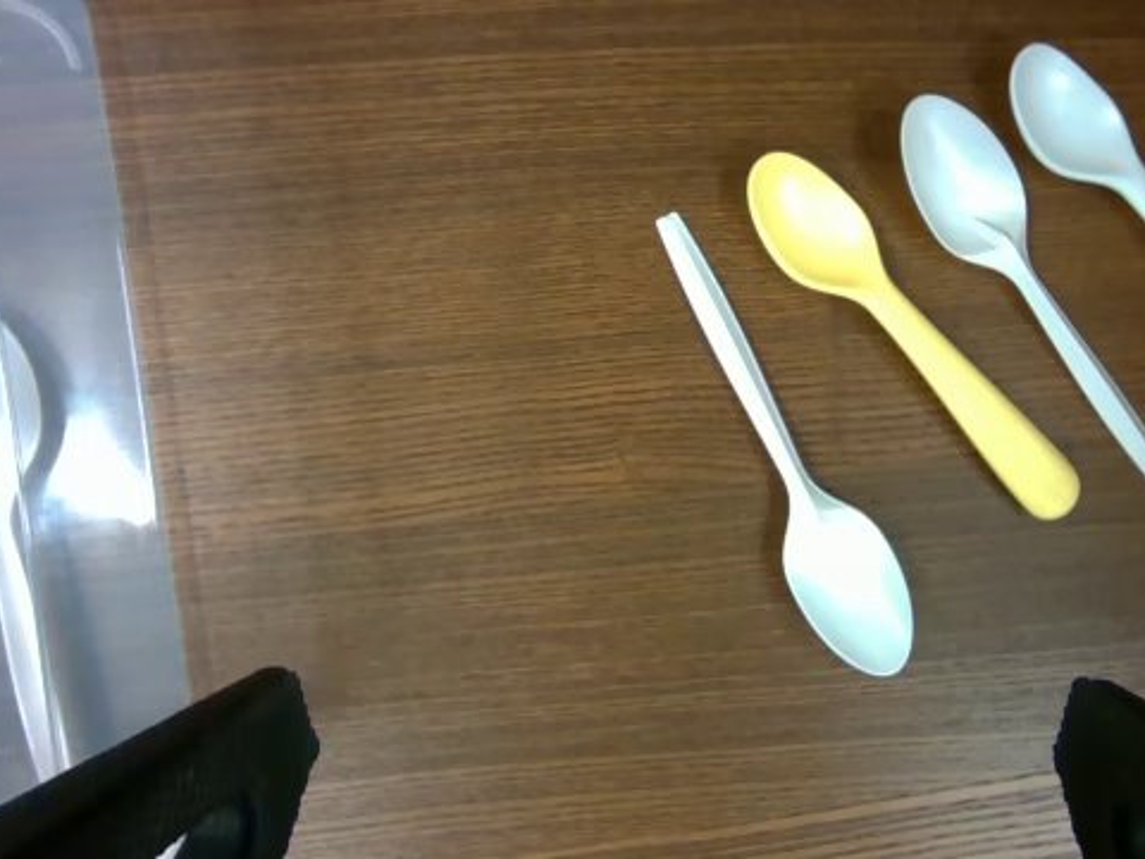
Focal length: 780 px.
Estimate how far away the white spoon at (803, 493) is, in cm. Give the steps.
Real size: about 17.1 cm
Edge pixels: (664, 215), (893, 674)
Apparent size = sqrt((893 - 664)^2 + (674 - 215)^2) = 513 px
Distance = focal length * real size / apparent size = 780 * 17.1 / 513 = 26.0 cm
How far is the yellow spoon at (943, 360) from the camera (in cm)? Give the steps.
Real size: about 15.8 cm
Edge pixels: (752, 169), (1078, 494)
Apparent size = sqrt((1078 - 752)^2 + (494 - 169)^2) = 460 px
Distance = focal length * real size / apparent size = 780 * 15.8 / 460 = 26.8 cm
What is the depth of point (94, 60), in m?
0.240
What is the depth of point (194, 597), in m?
0.248
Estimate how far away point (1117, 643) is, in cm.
27.7
